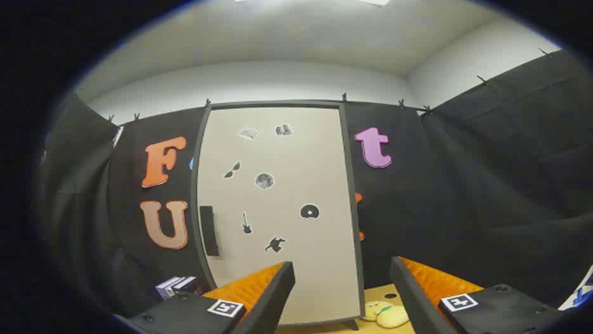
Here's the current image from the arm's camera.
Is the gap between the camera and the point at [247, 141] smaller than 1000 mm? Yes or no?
yes
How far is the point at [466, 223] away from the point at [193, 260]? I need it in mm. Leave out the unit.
1512
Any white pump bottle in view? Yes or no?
no
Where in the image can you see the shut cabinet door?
[281, 209]
